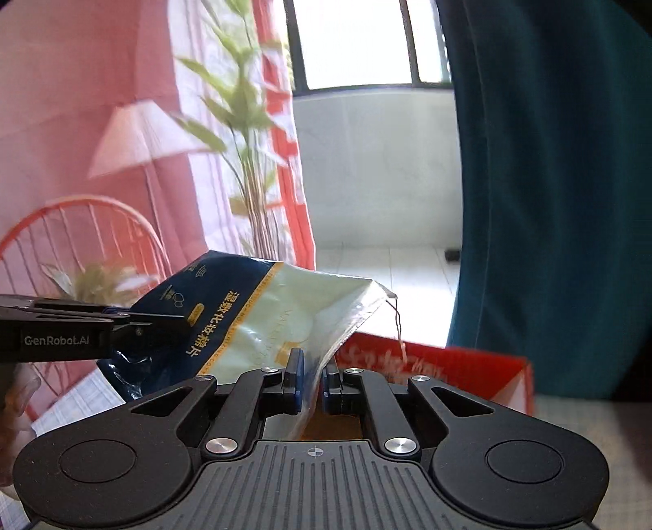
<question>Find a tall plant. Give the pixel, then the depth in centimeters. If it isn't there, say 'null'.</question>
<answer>(245,135), 68.0 centimeters</answer>
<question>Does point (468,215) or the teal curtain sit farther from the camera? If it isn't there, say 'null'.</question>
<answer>point (468,215)</answer>
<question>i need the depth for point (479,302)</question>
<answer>32.2 centimeters</answer>
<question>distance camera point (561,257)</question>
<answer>23.5 centimeters</answer>
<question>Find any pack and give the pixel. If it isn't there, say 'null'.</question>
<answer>(253,314)</answer>
